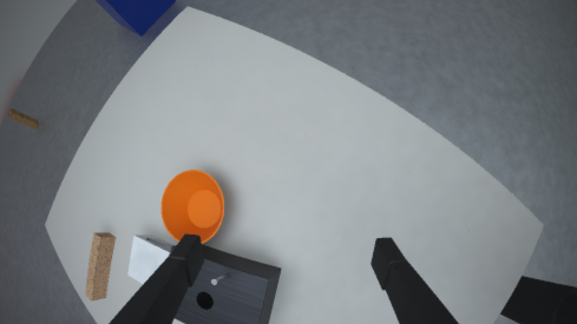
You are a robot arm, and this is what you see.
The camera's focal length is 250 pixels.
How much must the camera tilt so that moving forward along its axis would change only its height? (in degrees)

About 17 degrees.

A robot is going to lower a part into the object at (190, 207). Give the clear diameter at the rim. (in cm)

About 8.4cm.

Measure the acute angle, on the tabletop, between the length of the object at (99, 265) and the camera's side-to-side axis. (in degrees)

About 73 degrees.

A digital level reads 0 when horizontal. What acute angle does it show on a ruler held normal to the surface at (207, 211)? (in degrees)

About 90 degrees.

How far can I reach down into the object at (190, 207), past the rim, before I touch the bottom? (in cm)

About 3.3cm.

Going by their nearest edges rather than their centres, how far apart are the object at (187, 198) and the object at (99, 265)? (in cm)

About 13.6cm.

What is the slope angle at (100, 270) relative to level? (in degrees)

About 89 degrees.

